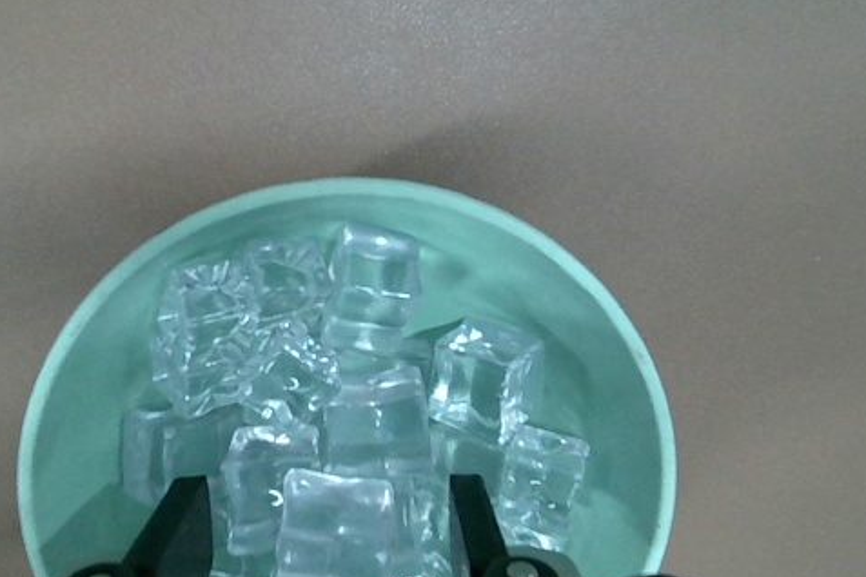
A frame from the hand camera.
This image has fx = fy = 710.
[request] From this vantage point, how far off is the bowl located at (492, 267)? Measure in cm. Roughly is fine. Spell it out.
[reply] seventeen centimetres
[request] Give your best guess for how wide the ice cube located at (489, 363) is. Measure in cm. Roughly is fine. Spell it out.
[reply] three centimetres
